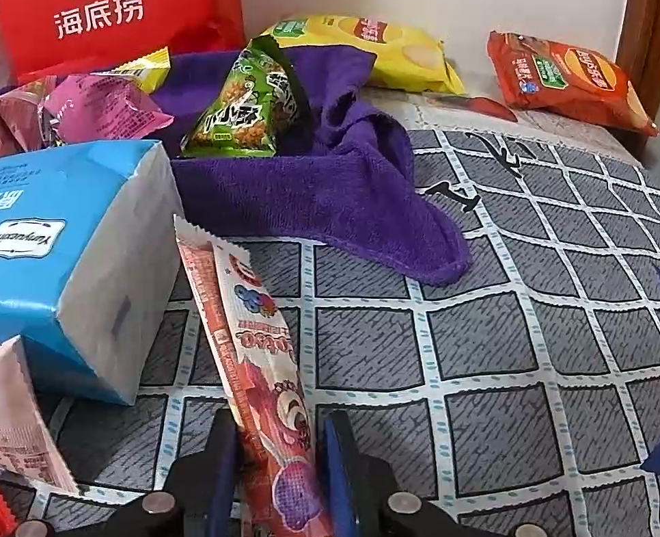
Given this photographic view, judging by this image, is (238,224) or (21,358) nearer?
(21,358)

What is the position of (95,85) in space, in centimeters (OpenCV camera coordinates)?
(-12.1, -10.3, 18.7)

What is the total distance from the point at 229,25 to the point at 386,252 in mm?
281

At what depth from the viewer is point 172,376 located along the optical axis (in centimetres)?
13.1

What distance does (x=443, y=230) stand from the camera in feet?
0.58

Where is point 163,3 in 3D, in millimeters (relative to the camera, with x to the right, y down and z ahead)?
(-129, -228, 282)

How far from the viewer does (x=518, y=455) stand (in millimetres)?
113

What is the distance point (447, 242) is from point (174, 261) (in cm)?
11.3

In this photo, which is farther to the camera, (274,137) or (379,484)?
(274,137)

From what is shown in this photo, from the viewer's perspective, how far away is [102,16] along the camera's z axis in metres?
0.28

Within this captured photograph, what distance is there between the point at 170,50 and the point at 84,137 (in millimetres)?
172

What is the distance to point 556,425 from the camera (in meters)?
0.12

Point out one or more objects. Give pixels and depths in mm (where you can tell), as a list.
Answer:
- yellow chip bag [382,50]
- purple towel [328,193]: 168 mm
- blue tissue pack [20,255]: 93 mm
- orange packet [567,77]: 346 mm

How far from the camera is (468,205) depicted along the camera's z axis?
20.4 centimetres

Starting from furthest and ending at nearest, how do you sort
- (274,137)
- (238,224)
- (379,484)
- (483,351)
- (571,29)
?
(571,29) > (274,137) > (238,224) > (483,351) > (379,484)

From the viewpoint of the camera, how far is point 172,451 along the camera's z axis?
0.11 m

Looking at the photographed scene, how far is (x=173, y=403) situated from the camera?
12.4 cm

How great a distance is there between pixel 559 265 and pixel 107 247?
186 millimetres
